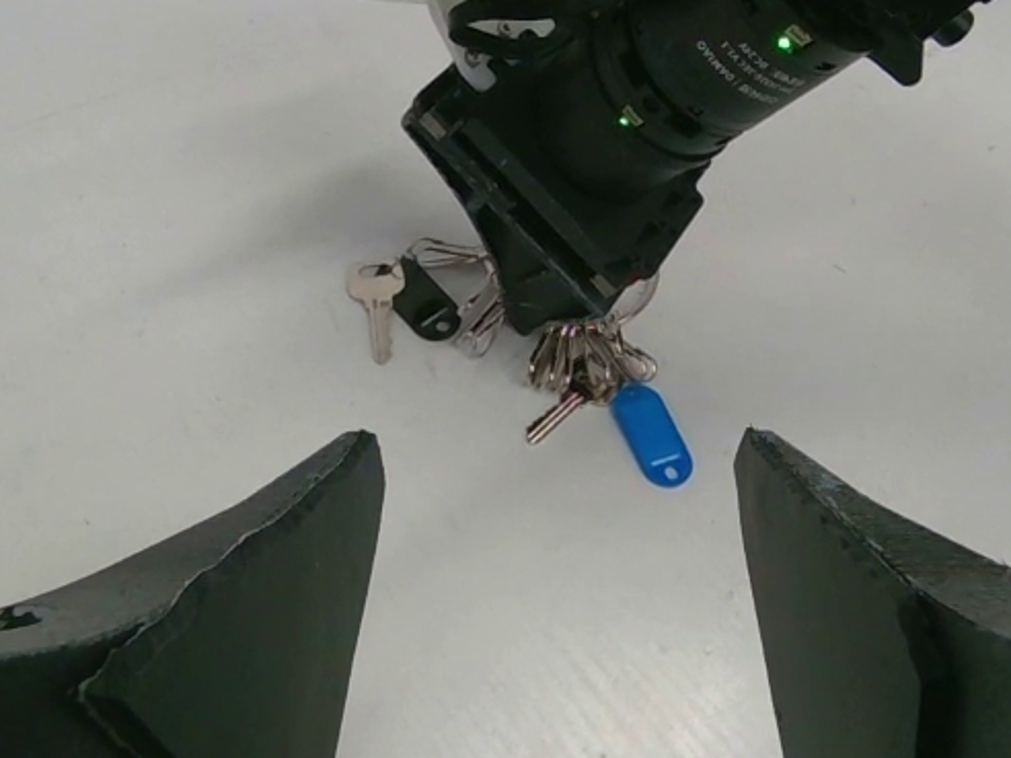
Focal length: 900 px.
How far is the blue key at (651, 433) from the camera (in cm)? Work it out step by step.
Physical size ≈ 4.7 cm
Edges: (627, 386), (677, 485)
Apparent size = √((677 − 627)² + (485 − 386)²) = 111 px
Depth = focal length × physical size ÷ apparent size = 900 × 4.7 ÷ 111 = 38.1 cm
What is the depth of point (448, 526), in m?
0.34
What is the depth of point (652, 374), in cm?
38.9
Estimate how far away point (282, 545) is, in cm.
9.6
